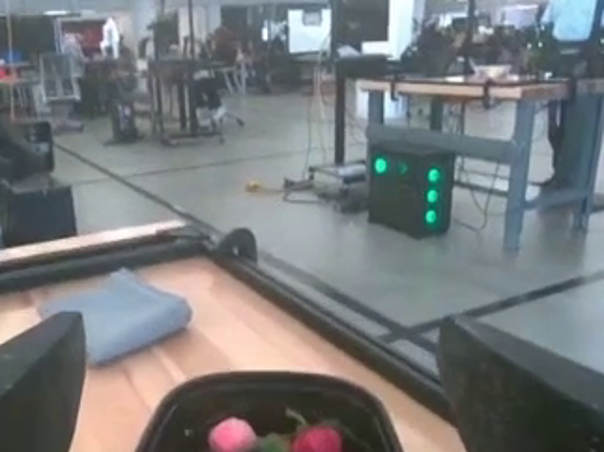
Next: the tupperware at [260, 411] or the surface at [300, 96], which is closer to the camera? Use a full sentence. Checking the tupperware at [260, 411] against the surface at [300, 96], the one with less depth is the tupperware at [260, 411].
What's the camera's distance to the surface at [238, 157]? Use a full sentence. From the viewpoint of this photo, the surface at [238, 157] is 5.19 meters away.
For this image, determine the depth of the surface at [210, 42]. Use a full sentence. In this image, the depth of the surface at [210, 42] is roughly 5.09 meters.
